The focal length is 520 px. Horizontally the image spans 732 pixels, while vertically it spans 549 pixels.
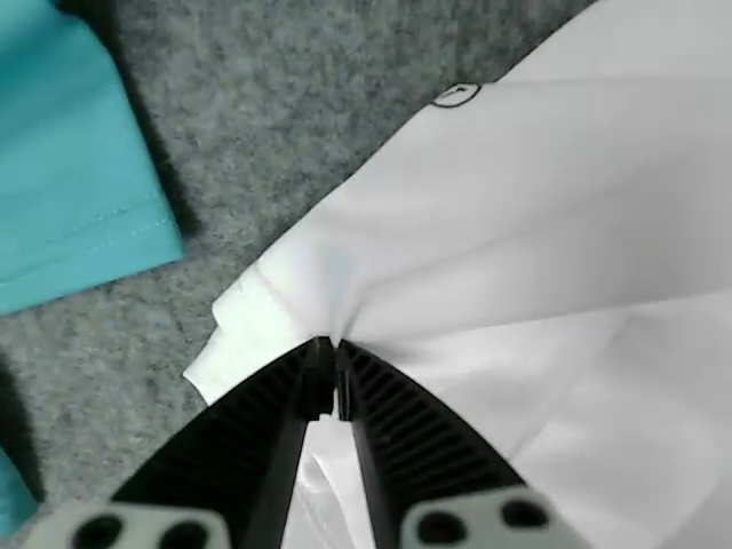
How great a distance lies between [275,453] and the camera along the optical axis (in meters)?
0.092

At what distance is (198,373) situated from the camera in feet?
0.538

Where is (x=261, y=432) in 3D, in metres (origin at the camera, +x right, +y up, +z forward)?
(-0.017, -0.030, 0.096)

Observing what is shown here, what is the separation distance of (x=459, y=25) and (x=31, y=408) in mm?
175

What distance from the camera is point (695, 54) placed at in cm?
12.2

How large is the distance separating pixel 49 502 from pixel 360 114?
176mm

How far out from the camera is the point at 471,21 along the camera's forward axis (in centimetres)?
12.5

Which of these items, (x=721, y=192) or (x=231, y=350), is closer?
(x=721, y=192)

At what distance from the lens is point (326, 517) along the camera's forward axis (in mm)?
180

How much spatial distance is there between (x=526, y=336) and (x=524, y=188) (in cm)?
4.2

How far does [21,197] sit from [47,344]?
0.048 meters

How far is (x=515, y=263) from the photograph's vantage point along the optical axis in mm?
140

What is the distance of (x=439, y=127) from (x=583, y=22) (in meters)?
0.041

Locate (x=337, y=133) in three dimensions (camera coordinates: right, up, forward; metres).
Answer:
(-0.004, 0.035, 0.136)

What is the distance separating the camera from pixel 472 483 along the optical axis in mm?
84

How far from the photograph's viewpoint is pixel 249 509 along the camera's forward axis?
0.258ft

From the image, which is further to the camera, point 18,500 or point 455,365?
point 18,500

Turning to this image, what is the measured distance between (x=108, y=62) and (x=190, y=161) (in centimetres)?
3.0

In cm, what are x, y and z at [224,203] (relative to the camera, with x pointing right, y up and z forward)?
(-3.5, 1.8, 14.4)

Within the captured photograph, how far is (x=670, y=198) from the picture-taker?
0.133 meters
